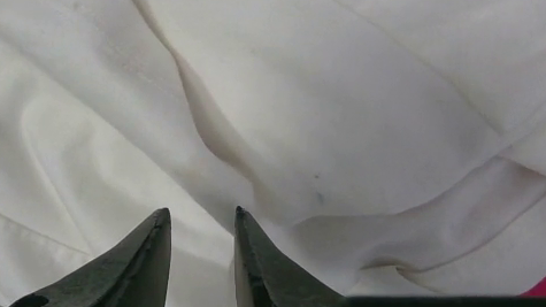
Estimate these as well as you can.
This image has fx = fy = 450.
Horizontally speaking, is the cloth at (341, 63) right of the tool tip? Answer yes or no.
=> Yes
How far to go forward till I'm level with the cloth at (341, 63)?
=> 3.2cm
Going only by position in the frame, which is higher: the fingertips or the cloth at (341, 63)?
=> The cloth at (341, 63)
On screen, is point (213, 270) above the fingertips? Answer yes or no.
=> No
